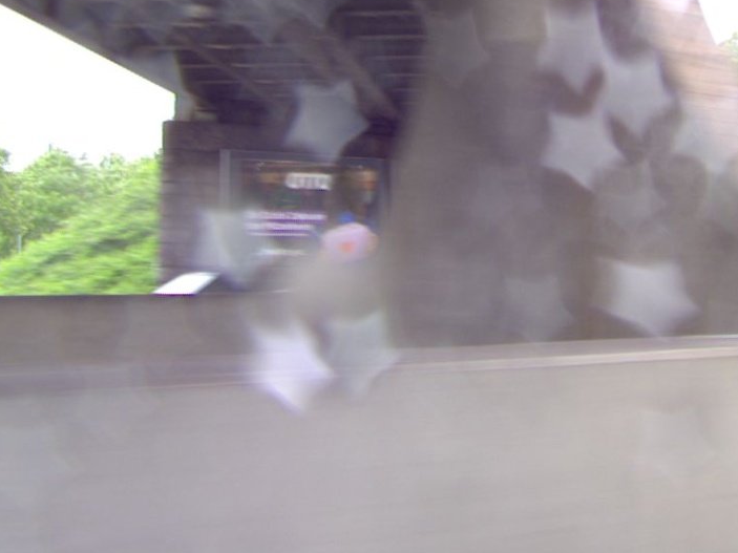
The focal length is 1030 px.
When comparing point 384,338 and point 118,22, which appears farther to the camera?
point 118,22

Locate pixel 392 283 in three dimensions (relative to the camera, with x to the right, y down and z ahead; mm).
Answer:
(202, 52, 8376)

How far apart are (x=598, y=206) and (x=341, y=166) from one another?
18.7 meters

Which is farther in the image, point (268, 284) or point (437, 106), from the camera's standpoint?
point (268, 284)

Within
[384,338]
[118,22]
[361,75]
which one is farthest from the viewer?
[361,75]

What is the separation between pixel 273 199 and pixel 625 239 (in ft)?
60.1

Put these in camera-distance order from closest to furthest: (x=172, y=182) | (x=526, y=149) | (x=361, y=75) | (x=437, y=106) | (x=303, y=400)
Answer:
(x=526, y=149) → (x=437, y=106) → (x=303, y=400) → (x=361, y=75) → (x=172, y=182)

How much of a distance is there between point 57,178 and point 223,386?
41.0m

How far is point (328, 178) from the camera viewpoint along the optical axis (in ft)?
79.7

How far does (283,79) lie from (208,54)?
5443mm

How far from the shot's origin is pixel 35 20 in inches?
658

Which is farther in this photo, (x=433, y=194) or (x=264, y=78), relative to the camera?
(x=264, y=78)

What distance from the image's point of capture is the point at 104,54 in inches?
749

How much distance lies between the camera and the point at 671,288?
5.50m

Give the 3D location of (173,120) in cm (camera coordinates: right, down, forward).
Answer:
(-426, -332, 2311)

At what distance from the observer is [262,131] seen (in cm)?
2392

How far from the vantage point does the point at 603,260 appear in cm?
597

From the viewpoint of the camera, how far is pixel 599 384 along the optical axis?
6.00 meters

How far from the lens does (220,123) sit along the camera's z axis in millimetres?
23453

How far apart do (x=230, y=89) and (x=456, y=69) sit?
56.6 feet

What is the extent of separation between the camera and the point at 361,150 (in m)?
25.0

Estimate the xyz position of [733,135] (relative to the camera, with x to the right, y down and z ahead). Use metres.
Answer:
(1.96, -0.73, 5.38)

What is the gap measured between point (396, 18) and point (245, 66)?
16.9 feet
